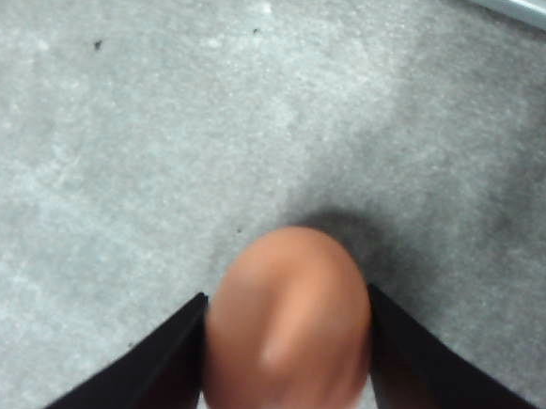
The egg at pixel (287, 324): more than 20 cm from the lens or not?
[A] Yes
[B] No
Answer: B
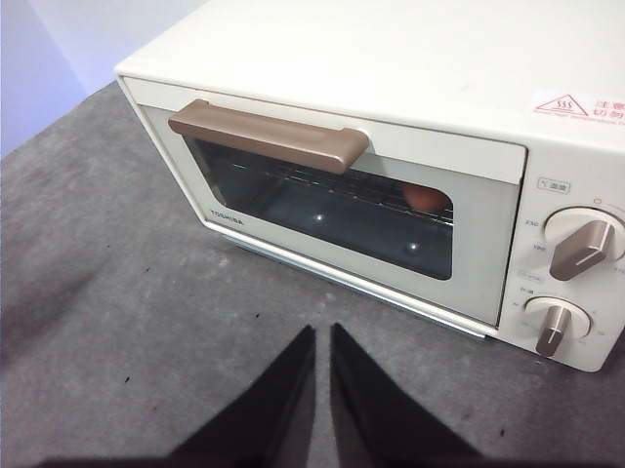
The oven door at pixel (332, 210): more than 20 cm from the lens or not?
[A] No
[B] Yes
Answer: B
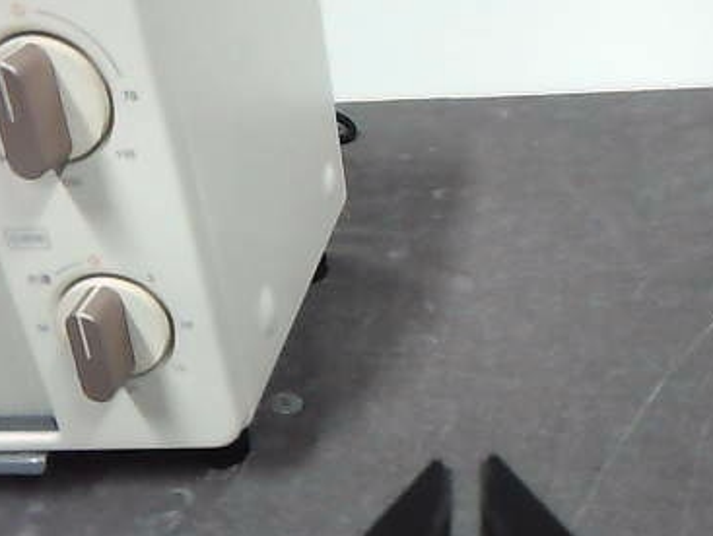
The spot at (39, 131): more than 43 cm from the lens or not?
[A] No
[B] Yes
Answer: A
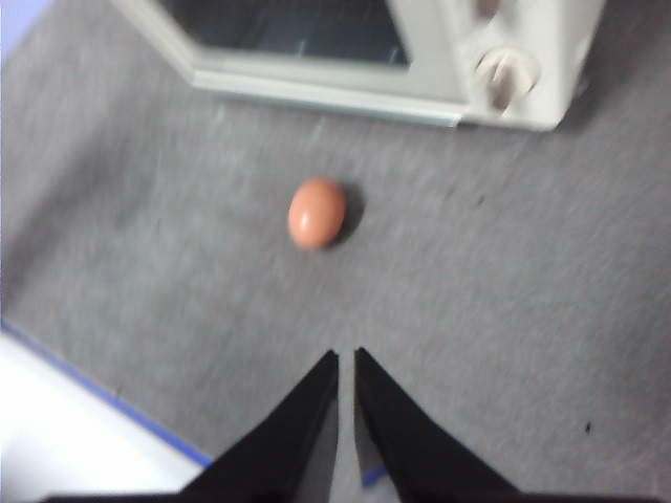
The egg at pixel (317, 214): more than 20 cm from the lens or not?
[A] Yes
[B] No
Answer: A
